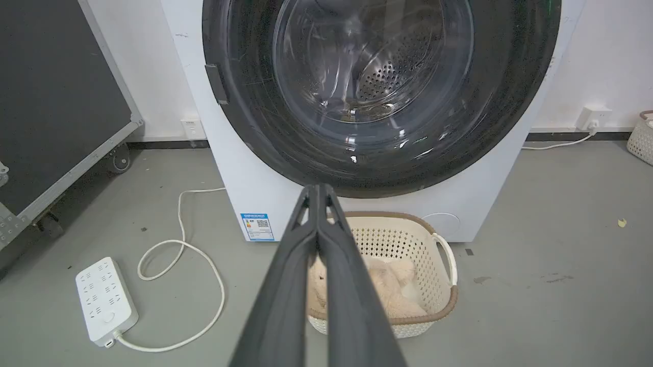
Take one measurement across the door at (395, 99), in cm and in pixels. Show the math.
True size ≈ 48.5 cm
Opposite edges: (215, 99), (532, 99)
Size in pixels = 532 - 215 = 317 px
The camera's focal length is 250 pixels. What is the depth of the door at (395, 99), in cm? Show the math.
Distance from the camera = focal length × true size / size in pixels = 250 × 48.5 / 317 = 38.2 cm
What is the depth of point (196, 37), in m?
0.37
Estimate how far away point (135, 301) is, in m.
0.61
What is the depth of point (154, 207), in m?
0.89
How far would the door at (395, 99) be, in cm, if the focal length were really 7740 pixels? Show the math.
Distance from the camera = focal length × true size / size in pixels = 7740 × 48.5 / 317 = 1184.2 cm
